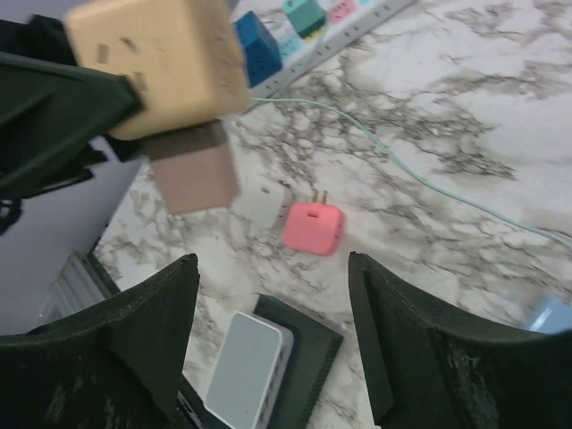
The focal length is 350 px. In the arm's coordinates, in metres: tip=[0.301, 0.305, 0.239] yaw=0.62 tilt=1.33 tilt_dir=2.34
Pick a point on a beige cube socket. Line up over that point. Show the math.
Beige cube socket: pixel (177, 49)
Going straight down, the gripper lands at: (408, 320)
Offset right in the picture ≈ -0.009 m
Offset up in the picture ≈ 0.075 m
Picture right, in the arm's axes = (cos(yaw), sin(yaw)) = (cos(0.62), sin(0.62)) = (0.814, 0.581)
Picture up, in the arm's axes = (-sin(yaw), cos(yaw)) = (-0.581, 0.814)
Move = offset right × picture right + offset up × picture up = -0.009 × (0.814, 0.581) + 0.075 × (-0.581, 0.814) = (-0.051, 0.056) m
Target = tip + move = (0.301, 0.305) + (-0.051, 0.056) = (0.250, 0.361) m
Length of the move = √((-0.051)² + 0.056²) = 0.076 m
Already lined up (within 0.02 m)? 0.076 ≥ 0.02, so no
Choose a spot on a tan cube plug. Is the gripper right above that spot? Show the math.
Tan cube plug: pixel (191, 158)
Going straight down, the gripper lands at: (408, 320)
Offset right in the picture ≈ -0.039 m
Offset up in the picture ≈ 0.056 m
Picture right, in the arm's axes = (cos(yaw), sin(yaw)) = (cos(0.62), sin(0.62)) = (0.814, 0.581)
Picture up, in the arm's axes = (-sin(yaw), cos(yaw)) = (-0.581, 0.814)
Move = offset right × picture right + offset up × picture up = -0.039 × (0.814, 0.581) + 0.056 × (-0.581, 0.814) = (-0.064, 0.023) m
Target = tip + move = (0.301, 0.305) + (-0.064, 0.023) = (0.237, 0.328) m
Length of the move = √((-0.064)² + 0.023²) = 0.068 m
Lined up (within 0.02 m)? 0.068 ≥ 0.02, so no
